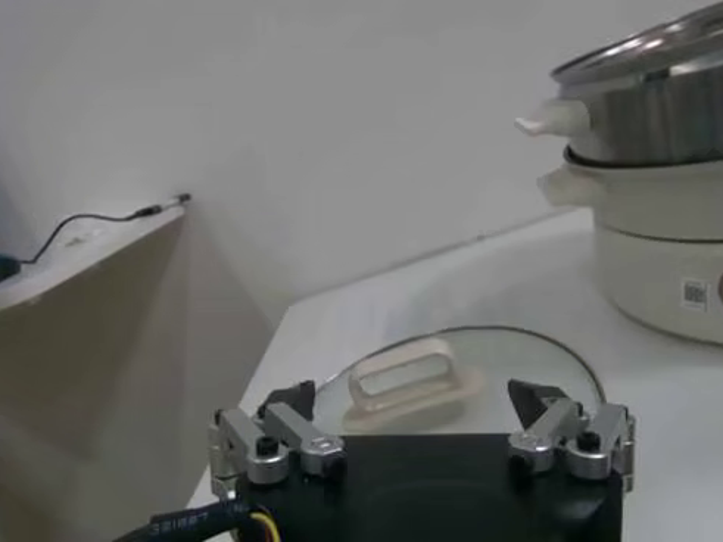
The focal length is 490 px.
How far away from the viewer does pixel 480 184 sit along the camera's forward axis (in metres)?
0.716

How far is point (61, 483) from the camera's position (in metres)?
1.013

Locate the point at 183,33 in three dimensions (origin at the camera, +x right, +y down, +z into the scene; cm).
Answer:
(-24.7, -33.1, 68.7)

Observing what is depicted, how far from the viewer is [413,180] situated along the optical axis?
72.4 centimetres

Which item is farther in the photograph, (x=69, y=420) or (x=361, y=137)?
(x=69, y=420)

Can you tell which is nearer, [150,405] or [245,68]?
[245,68]

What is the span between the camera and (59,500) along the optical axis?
103.1cm

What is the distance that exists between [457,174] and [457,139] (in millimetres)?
51

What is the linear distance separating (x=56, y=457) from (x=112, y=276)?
439 millimetres

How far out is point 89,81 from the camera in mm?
725

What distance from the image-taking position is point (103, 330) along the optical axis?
87.2cm

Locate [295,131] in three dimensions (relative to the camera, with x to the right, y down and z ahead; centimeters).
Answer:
(-9.6, -20.4, 71.8)

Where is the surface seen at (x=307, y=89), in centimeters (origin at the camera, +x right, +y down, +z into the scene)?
(-7.6, -25.9, 69.5)

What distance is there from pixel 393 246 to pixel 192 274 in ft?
1.110

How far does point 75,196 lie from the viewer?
79.1cm

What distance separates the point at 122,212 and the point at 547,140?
2.182 feet

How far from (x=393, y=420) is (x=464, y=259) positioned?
14.21 inches

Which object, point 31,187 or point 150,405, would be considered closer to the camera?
point 31,187

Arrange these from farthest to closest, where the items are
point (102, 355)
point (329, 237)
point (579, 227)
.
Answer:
point (102, 355) → point (329, 237) → point (579, 227)

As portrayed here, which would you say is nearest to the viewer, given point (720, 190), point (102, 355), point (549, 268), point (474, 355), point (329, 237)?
point (720, 190)

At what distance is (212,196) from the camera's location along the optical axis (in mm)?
766

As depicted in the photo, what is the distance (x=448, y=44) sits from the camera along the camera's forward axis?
25.73 inches

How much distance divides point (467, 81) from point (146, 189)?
0.513 metres
